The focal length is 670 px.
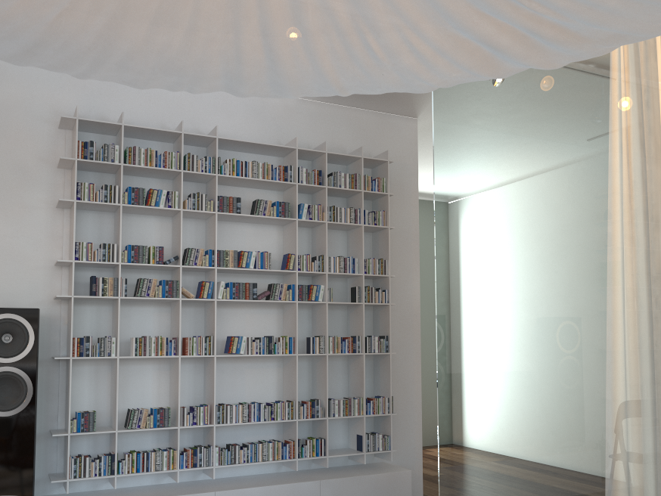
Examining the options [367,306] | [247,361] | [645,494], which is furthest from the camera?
[367,306]

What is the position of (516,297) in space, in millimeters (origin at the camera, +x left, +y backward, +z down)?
(-518, -1843, 138)

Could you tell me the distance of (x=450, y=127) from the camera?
2186 millimetres

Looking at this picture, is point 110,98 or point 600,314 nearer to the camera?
point 600,314

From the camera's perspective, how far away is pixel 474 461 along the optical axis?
1.96 m

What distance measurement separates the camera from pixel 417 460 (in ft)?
15.1

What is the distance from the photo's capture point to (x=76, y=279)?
3.81 meters

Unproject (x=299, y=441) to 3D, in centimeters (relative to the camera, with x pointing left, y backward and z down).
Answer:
(19, -405, 119)

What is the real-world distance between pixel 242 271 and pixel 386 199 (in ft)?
3.66

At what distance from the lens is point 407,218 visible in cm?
483

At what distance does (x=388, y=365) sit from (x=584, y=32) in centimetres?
381

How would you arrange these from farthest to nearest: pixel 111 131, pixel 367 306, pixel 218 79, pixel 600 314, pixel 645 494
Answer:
pixel 367 306, pixel 111 131, pixel 600 314, pixel 645 494, pixel 218 79

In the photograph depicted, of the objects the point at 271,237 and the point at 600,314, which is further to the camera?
the point at 271,237

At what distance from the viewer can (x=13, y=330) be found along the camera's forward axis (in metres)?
3.36

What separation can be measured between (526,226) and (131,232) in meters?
2.74

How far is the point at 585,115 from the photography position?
167 centimetres

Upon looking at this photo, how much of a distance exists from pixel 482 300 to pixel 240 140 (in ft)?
8.17

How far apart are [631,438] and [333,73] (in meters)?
1.15

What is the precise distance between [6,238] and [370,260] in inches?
85.2

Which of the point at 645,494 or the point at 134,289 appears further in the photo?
the point at 134,289

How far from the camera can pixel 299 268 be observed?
4184 millimetres

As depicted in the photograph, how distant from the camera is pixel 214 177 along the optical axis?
4.05 metres

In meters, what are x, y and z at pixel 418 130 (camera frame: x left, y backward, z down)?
(-0.69, -5.26, -0.91)
